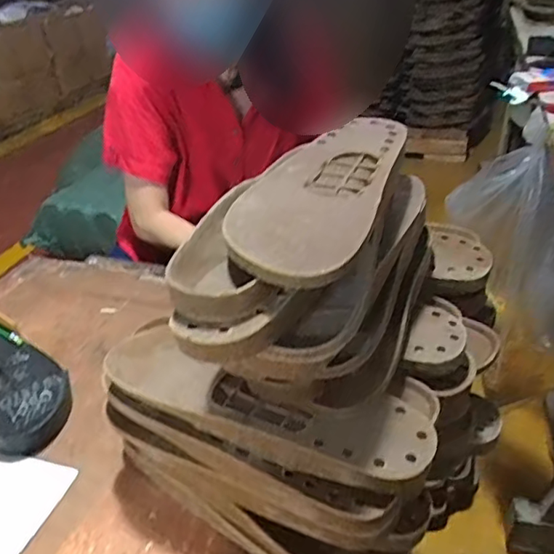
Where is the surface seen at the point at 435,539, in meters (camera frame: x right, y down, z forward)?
(0.288, 0.479, 1.063)

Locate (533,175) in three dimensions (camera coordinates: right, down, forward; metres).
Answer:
(0.319, -0.126, 0.726)

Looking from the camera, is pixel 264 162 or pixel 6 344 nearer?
pixel 6 344

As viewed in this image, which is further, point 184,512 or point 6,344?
point 6,344

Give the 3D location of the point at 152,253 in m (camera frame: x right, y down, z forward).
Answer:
(-0.237, -0.045, 1.107)

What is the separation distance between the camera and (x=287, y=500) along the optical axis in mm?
400

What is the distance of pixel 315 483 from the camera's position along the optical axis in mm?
398

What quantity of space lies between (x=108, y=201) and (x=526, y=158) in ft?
4.140

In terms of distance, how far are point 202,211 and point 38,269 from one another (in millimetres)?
304

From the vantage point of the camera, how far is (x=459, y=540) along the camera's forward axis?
1063 mm

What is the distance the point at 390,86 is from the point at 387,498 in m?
2.377

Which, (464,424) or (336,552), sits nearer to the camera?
(336,552)

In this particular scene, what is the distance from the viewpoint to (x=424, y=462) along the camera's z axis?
0.377 metres

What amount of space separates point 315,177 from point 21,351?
0.422 meters

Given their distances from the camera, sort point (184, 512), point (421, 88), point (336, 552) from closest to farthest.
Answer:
1. point (336, 552)
2. point (184, 512)
3. point (421, 88)

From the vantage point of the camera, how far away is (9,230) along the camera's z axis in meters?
2.412

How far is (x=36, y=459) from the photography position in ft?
1.815

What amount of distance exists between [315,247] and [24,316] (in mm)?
538

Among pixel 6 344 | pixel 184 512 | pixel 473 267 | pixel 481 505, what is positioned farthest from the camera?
pixel 481 505

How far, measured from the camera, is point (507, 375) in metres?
0.878

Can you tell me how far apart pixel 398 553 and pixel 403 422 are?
0.322ft

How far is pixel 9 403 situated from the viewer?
592 millimetres

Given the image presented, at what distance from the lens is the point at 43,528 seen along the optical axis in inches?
19.49
